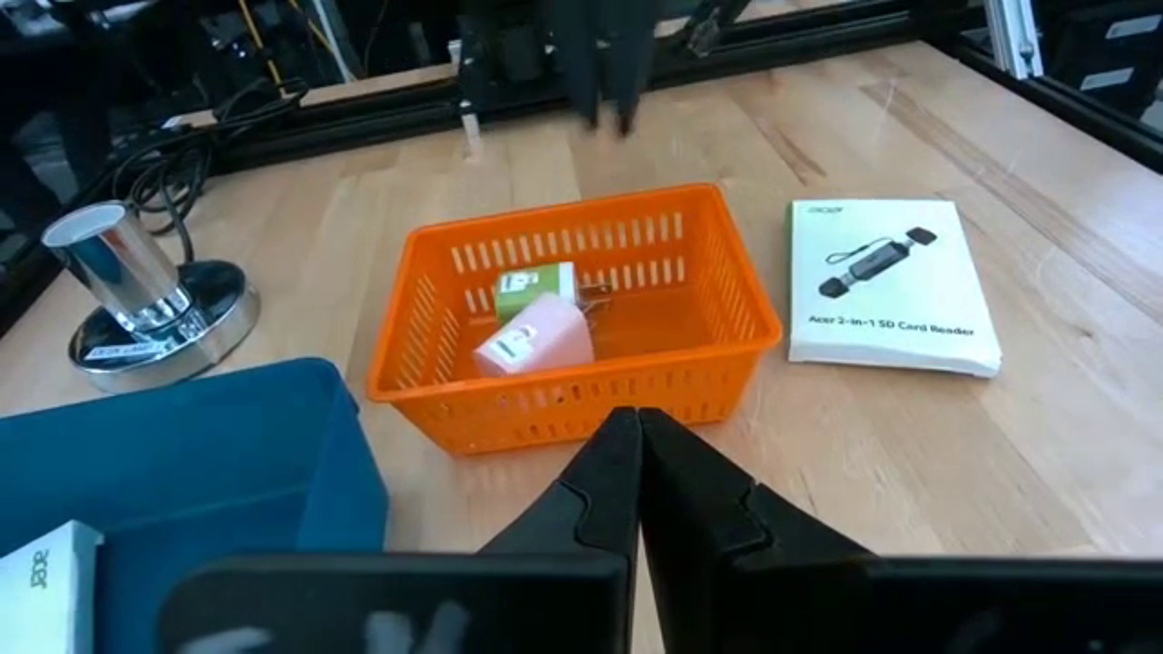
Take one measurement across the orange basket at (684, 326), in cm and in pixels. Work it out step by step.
Physical size ≈ 15.2 cm
Edges: (374, 352), (764, 293)
Size in pixels = √((764 - 374)² + (352 - 293)²) = 394 px
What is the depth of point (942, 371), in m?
0.256
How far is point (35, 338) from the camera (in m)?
0.366
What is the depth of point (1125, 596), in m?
0.034
